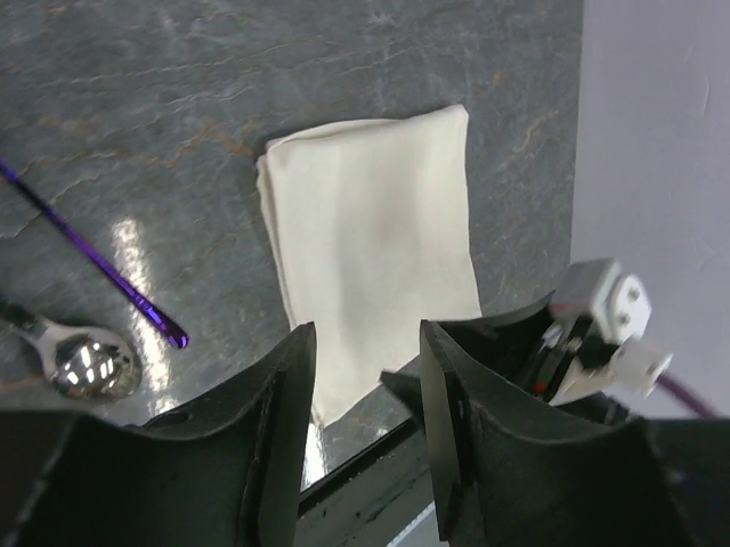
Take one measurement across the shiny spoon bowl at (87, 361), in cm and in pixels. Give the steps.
Real span ≈ 3.4 cm
Edge pixels: (55, 388), (74, 327)
Span in pixels = sqrt((74 - 55)^2 + (388 - 327)^2) = 64 px
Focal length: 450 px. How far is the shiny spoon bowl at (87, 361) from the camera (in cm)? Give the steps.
Distance = focal length * real span / span in pixels = 450 * 3.4 / 64 = 23.9 cm
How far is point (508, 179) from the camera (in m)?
0.587
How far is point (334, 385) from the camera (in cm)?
40.8
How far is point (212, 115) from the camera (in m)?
0.292
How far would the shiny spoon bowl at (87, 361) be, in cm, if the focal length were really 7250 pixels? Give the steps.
Distance = focal length * real span / span in pixels = 7250 * 3.4 / 64 = 385.2 cm
